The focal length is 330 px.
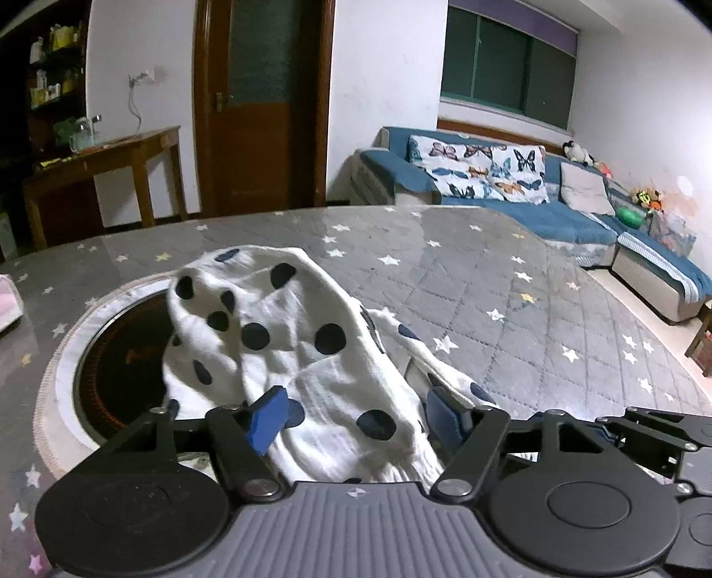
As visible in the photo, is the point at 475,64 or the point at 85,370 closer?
the point at 85,370

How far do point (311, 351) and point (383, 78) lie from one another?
2273mm

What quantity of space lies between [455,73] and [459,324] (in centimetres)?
314.6

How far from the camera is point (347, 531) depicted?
0.165ft

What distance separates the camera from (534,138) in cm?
253.5

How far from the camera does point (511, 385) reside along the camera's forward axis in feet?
0.880

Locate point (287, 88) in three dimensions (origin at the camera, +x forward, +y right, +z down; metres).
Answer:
(1.916, -0.512, -1.583)

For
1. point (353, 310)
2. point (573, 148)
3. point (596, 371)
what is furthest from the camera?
point (573, 148)

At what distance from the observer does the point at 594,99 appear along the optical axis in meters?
2.284

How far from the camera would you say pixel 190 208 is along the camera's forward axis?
2.056 meters

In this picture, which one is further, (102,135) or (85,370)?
(102,135)

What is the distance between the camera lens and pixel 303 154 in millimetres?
2239

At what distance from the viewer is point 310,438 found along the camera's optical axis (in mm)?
178

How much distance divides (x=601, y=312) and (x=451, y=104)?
2658 mm

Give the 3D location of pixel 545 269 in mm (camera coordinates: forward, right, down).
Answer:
(463, 296, -66)

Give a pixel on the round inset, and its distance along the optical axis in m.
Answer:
(111, 355), 0.264 m

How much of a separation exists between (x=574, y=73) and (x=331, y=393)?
169.90 inches

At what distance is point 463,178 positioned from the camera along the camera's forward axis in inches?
77.28
